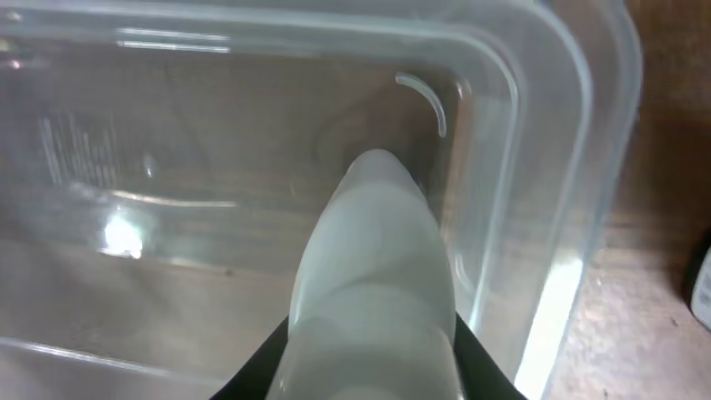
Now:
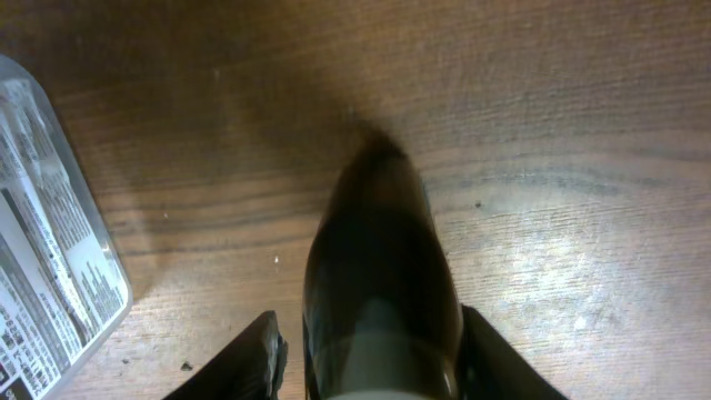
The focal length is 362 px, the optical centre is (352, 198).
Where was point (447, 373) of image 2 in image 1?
on the gripper
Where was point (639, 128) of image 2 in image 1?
out of view
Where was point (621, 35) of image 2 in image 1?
out of view
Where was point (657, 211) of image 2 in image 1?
out of view
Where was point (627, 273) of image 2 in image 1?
out of view
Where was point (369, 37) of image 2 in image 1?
out of view
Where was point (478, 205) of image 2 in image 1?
out of view
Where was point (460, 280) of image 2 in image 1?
out of view
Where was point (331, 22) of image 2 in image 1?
out of view
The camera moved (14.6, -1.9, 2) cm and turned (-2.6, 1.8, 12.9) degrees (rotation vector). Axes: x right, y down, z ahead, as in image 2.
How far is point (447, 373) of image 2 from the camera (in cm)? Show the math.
Match in image 1: it moves with the camera, so can't triangulate
Estimated depth ≈ 6.6 cm
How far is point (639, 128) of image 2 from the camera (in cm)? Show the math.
Match in image 1: out of view, so can't triangulate
Estimated depth ≈ 12.2 cm
